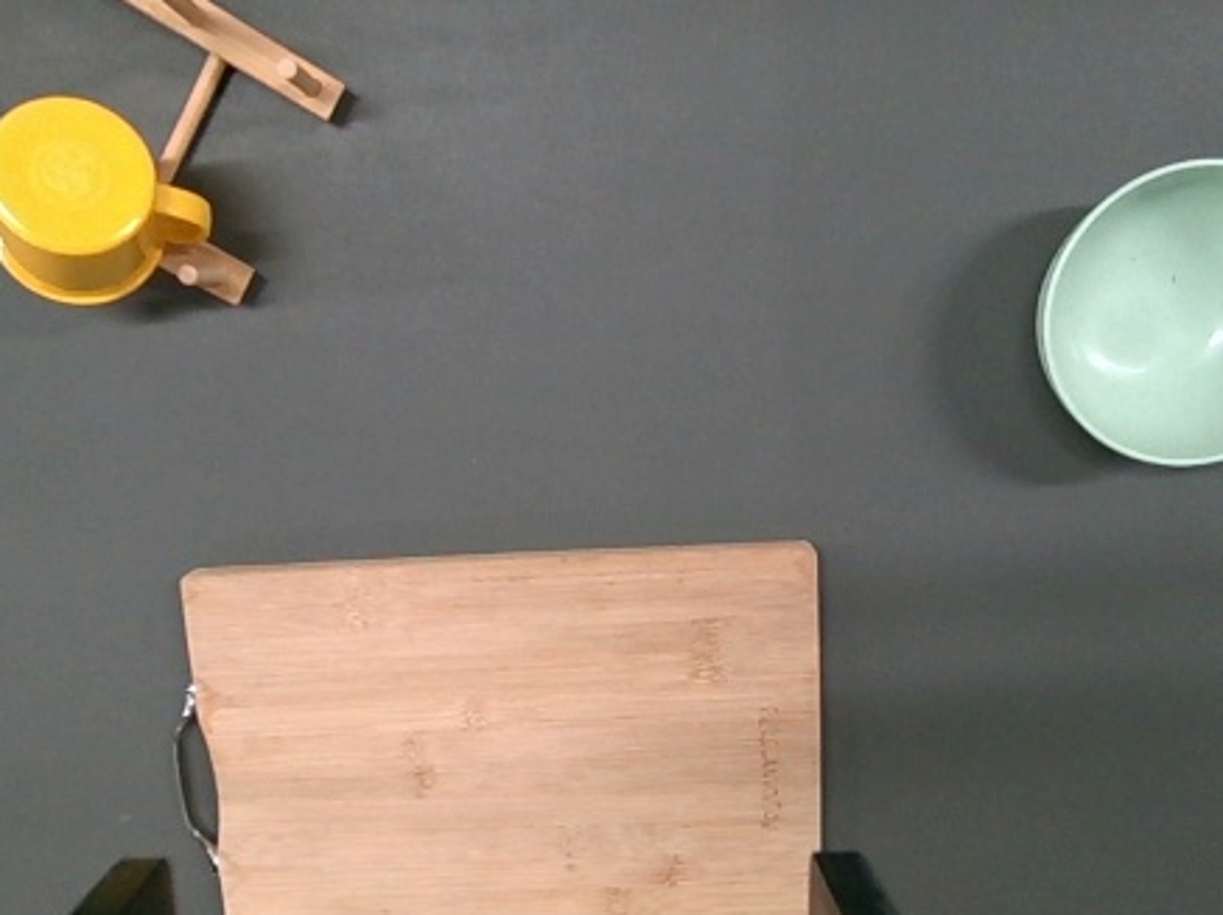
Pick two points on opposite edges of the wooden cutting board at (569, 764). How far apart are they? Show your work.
True span ~ 32.7 cm
Opposite edges: (215, 780), (819, 754)
Span in the image = sqrt((819 - 215)**2 + (780 - 754)**2) = 605 px
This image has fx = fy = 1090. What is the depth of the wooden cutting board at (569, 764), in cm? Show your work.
Distance from the camera = focal length * true span / span in the image = 1090 * 32.7 / 605 = 58.9 cm
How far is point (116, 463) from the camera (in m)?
0.571
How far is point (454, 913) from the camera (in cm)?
59.9
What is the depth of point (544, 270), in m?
0.542
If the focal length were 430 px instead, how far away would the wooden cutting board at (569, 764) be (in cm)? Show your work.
Distance from the camera = focal length * true span / span in the image = 430 * 32.7 / 605 = 23.2 cm
